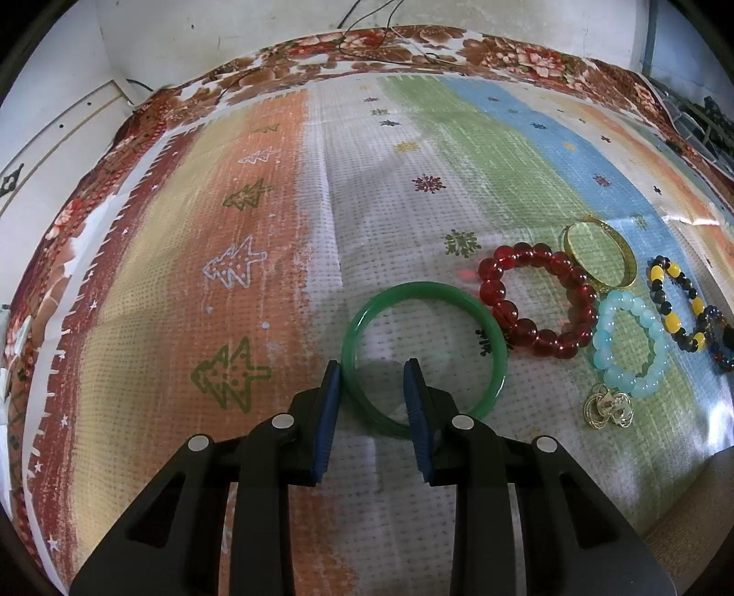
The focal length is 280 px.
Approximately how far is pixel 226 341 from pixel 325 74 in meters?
0.575

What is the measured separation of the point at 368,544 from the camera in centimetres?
7.4

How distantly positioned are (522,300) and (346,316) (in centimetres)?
8.9

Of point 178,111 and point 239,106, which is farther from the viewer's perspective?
point 178,111

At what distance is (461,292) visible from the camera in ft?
0.426

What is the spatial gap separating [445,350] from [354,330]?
0.041 meters

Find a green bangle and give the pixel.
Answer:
[497,358]

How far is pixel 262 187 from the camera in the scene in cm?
19.7

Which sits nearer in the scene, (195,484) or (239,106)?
(195,484)

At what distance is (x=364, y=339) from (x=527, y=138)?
0.920 ft

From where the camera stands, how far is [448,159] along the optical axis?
202 millimetres

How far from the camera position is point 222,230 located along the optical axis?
0.173 metres

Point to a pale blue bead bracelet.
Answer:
(601, 339)

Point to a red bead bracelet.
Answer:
(493, 293)

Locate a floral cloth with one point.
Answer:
[413, 46]

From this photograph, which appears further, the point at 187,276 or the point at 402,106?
the point at 402,106

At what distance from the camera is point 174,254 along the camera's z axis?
0.166 m

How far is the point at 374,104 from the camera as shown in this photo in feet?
0.957

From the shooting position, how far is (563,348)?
112 mm

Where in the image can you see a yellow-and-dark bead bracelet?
(664, 298)

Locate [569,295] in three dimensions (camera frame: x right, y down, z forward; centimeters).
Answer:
(11.1, -0.4, 13.0)

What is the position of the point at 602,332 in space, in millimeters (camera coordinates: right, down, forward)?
(126, 17, 115)

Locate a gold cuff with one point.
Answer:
(616, 274)
